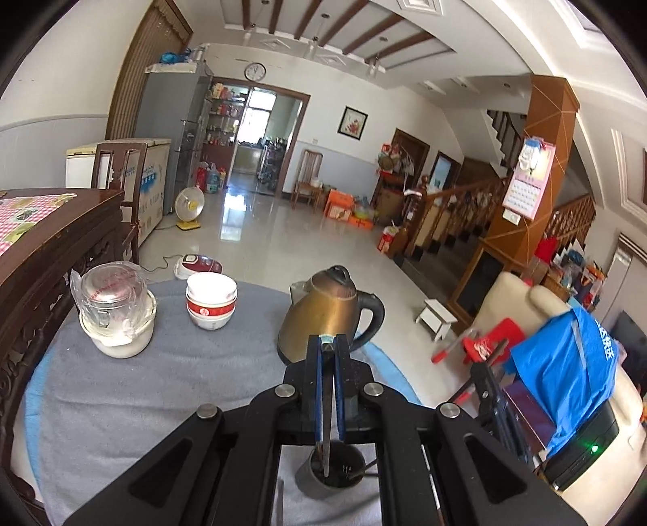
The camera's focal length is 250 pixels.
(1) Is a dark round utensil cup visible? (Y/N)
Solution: Y.
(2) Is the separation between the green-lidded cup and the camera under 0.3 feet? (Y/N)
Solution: I'd need a view that shows the green-lidded cup, and this one doesn't.
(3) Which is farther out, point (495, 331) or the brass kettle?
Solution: Seen from the camera, of point (495, 331) and the brass kettle the further one is point (495, 331).
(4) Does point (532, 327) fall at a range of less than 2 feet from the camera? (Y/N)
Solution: N.
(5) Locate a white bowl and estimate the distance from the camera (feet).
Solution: (125, 347), 1 foot
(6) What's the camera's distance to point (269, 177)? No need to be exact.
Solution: The z-distance from the camera to point (269, 177) is 15 feet.
